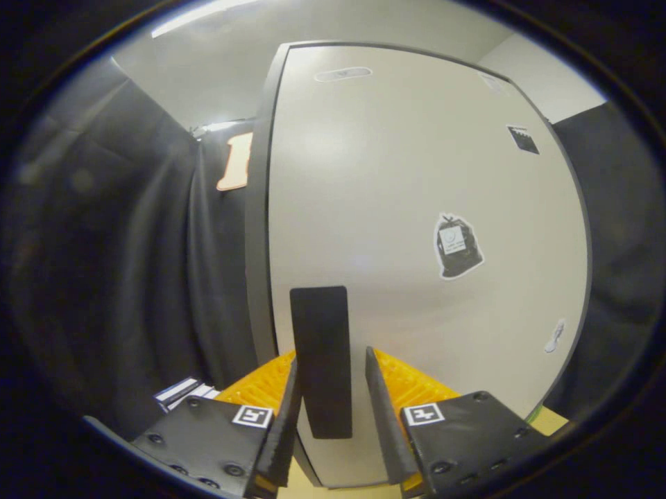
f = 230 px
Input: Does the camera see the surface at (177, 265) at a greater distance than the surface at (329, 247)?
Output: Yes
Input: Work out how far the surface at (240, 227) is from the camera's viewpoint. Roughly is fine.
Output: It's roughly 81cm from the lens.
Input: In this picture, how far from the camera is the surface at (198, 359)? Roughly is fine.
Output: 67cm from the camera.
